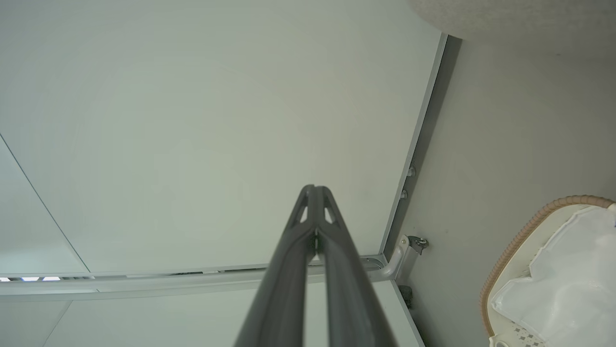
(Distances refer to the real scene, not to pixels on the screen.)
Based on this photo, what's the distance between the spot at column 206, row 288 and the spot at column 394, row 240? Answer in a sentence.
Measured in 3D, the distance from the spot at column 206, row 288 to the spot at column 394, row 240 is 72.7cm.

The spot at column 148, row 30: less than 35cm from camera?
No.

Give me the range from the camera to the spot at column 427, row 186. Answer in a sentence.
The spot at column 427, row 186 is at a depth of 75.4cm.

